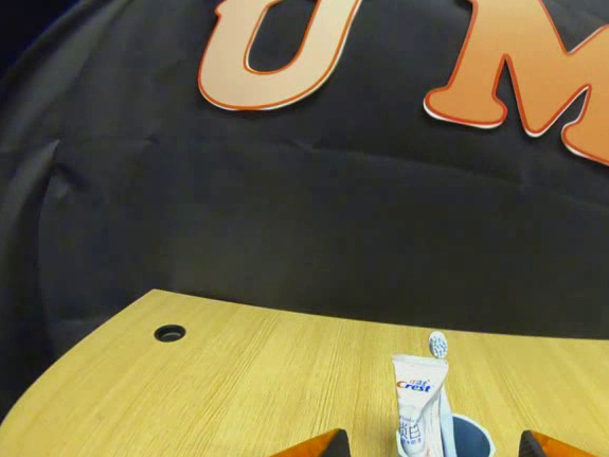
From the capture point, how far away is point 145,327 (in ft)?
1.875

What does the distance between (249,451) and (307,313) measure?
36.1 centimetres

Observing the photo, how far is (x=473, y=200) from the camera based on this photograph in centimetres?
48.3

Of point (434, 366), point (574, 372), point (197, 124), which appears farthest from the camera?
point (197, 124)

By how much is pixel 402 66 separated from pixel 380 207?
0.262m

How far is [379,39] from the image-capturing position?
459 millimetres

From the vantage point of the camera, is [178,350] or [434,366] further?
[178,350]

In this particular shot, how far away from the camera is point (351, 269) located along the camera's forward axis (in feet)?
1.909

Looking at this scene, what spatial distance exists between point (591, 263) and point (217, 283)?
72.6 centimetres

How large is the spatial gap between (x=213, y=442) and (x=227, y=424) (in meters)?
0.036

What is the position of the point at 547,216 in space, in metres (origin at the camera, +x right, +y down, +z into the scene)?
(0.384, -0.036, 0.447)

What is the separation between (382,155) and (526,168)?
229mm

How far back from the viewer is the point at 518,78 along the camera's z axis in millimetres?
402

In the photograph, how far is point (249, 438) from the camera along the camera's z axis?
1.038 ft

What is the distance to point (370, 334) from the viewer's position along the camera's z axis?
563mm

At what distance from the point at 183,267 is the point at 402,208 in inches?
18.40

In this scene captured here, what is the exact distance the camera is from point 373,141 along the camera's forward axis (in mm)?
508

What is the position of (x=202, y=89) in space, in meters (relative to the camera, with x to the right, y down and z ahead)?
(-0.214, -0.294, 0.575)

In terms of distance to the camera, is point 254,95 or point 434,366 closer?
point 434,366

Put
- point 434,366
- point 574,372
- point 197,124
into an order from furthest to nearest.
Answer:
point 197,124
point 574,372
point 434,366

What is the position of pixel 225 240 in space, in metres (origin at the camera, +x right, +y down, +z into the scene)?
(-0.154, 0.020, 0.643)

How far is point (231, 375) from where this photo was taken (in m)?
0.440

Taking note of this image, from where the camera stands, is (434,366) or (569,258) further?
(569,258)
